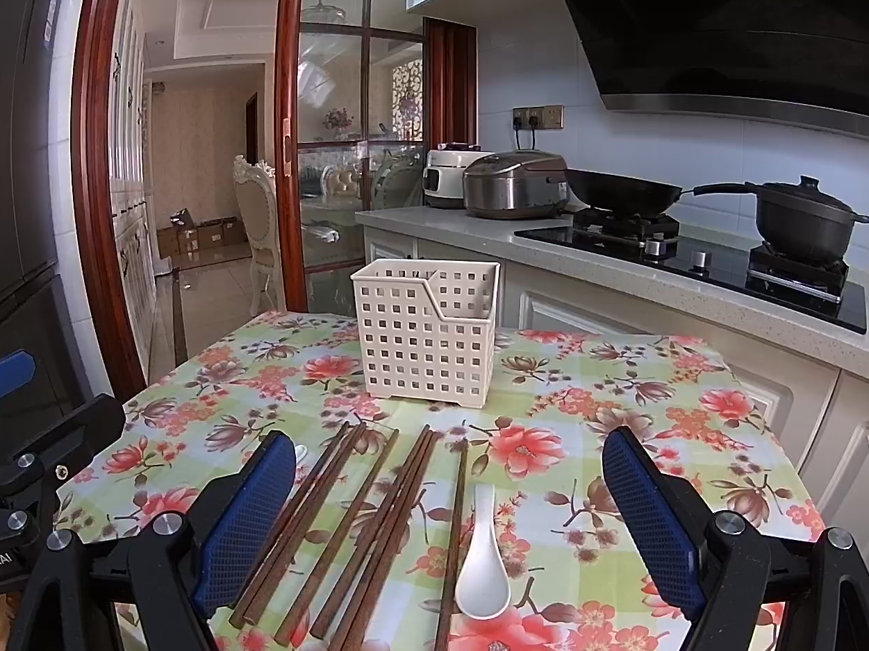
Would the range hood have to move leftward in the picture to reach its centre?
yes

Taking x to grow rightward, would the offset dx = x_object - x_centre for the range hood be negative or positive?
positive

